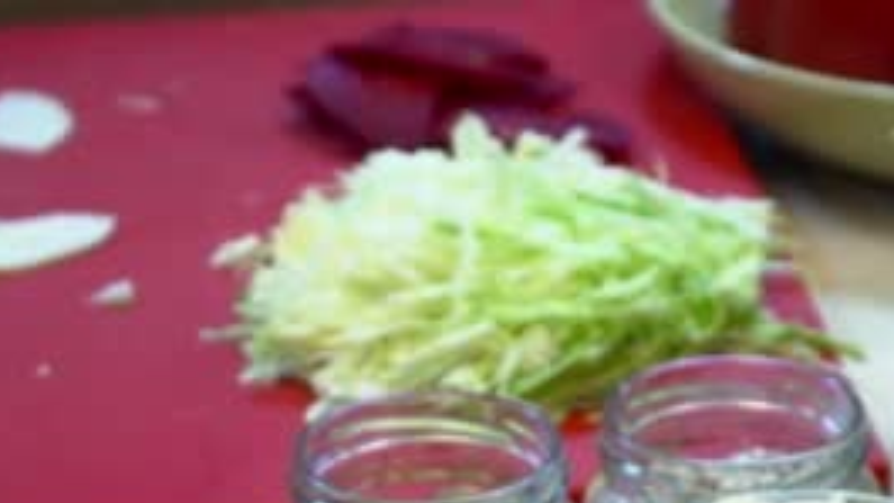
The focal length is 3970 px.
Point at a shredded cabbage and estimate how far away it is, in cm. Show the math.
Pixel: (500, 275)
Endpoints: (217, 261), (764, 268)
Size in the image = √((764 - 217)² + (268 - 261)²) = 547 px
Actual size ≈ 16.1 cm
Distance = focal length · actual size / size in the image = 3970 · 16.1 / 547 = 116.9 cm
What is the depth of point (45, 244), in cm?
123.4
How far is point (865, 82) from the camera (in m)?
1.312
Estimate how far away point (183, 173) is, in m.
1.296
